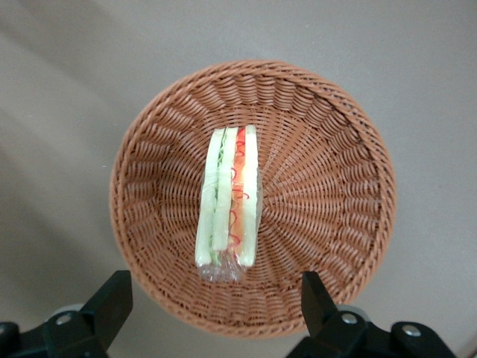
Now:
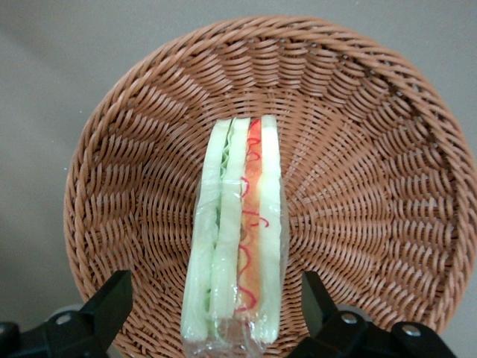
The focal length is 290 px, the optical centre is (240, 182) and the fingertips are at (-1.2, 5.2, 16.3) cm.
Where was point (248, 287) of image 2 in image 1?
[235, 234]
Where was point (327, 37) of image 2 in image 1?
[287, 73]
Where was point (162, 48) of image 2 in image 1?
[177, 82]
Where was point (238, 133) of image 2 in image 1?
[230, 138]
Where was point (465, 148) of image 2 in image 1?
[382, 145]
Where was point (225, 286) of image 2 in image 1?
[221, 232]
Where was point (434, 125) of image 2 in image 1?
[360, 131]
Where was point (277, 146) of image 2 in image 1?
[256, 147]
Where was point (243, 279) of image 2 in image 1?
[232, 229]
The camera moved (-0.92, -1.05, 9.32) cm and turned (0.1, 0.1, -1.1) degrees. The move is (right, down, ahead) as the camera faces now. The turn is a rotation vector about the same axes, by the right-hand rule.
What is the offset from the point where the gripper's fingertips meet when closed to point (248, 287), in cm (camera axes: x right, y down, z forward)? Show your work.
In image 1: (235, 234)
Lens distortion: small
Corrected for the turn = (235, 234) rotated by (-0.1, -0.1, 1.1) degrees = (233, 234)
Parallax in y = 234 - 287 = -53 px
Pixels from centre = 234 - 182 = 52 px
Depth = (focal length × move down - pixels from centre × move ahead) / parallax = (290 × (-1.05) - 52 × 9.32) / (-53) = (-304.5 - 484.64) / (-53) = -789.14 / (-53) = 14.9 cm
Right of the camera = (x - centre x) × depth / focal length = (248 - 240) × 14.9 / 290 = 0.4 cm
Down from the camera = (y - centre y) × depth / focal length = (287 - 182) × 14.9 / 290 = 5.4 cm
From the fingertips = (right, down, depth) - fingertips = (0.4, 5.4, 14.9) - (-1.2, 5.2, 16.3) = (1.6, 0.2, -1.4) cm
Between the fingers? yes
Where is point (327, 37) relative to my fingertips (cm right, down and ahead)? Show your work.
In image 1: (287, 73)
Lens distortion: small
Corrected for the turn = (287, 73) rotated by (-0.1, -0.1, 1.1) degrees = (289, 75)
Parallax in x = 289 - 327 = -38 px
Pixels from centre = 289 - 240 = 49 px
Depth = (focal length × move right - pixels from centre × move ahead) / parallax = (290 × (-0.92) - 49 × 9.32) / (-38) = (-266.8 - 456.68) / (-38) = -723.48 / (-38) = 19.0 cm
Right of the camera = (x - centre x) × depth / focal length = (327 - 240) × 19.0 / 290 = 5.7 cm
Down from the camera = (y - centre y) × depth / focal length = (37 - 182) × 19.0 / 290 = -9.5 cm
From the fingertips = (right, down, depth) - fingertips = (5.7, -9.5, 19.0) - (-1.2, 5.2, 16.3) = (6.9, -14.7, 2.7) cm
Between the fingers? no
